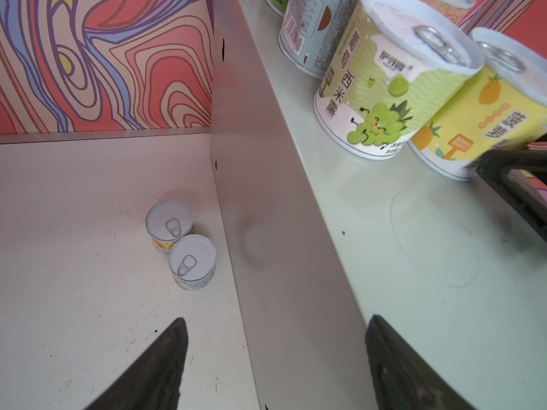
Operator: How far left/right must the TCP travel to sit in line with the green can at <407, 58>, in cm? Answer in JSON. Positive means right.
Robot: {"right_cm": 6.4}
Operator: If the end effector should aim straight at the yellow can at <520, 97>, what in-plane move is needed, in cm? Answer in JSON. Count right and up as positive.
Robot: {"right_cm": 13.9, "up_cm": 7.9}
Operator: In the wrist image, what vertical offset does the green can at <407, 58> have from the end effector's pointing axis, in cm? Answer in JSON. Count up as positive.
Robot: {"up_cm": 9.5}
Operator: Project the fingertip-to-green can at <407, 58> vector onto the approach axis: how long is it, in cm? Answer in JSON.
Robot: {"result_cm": 6.4}
